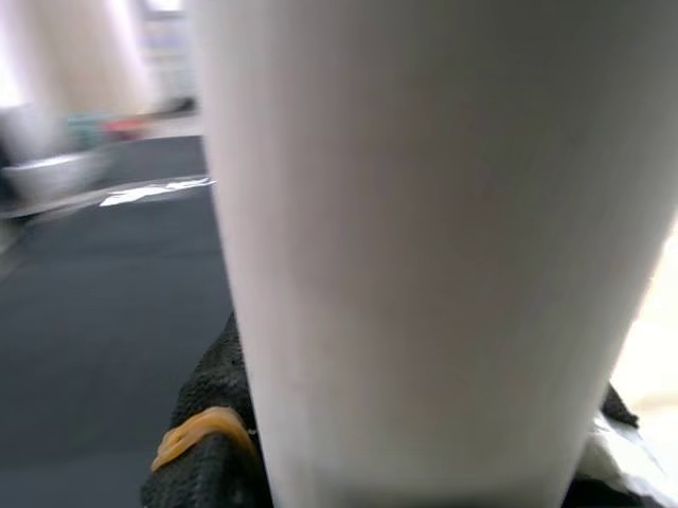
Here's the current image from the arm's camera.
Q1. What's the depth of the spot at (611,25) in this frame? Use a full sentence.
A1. The camera is separated from the spot at (611,25) by 1.7 inches.

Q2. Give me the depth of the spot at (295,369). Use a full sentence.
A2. The spot at (295,369) appears at a camera distance of 2.4 inches.

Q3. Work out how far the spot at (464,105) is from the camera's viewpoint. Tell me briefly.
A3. The depth of the spot at (464,105) is 1.8 inches.

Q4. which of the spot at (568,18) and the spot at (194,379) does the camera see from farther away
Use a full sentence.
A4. Looking at the spot at (568,18) and the spot at (194,379), the one further back is the spot at (194,379).

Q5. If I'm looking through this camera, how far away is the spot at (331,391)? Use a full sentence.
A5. Along the camera's viewing axis, the spot at (331,391) is 2.4 inches out.

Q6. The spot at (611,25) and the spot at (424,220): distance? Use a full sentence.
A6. distance from the spot at (611,25) to the spot at (424,220) is roughly 1.0 inches

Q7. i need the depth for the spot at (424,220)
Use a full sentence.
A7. Looking through the camera, the spot at (424,220) is about 1.9 inches away.

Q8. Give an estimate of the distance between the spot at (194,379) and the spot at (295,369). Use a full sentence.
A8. Between the spot at (194,379) and the spot at (295,369), the distance is 0.8 inches.

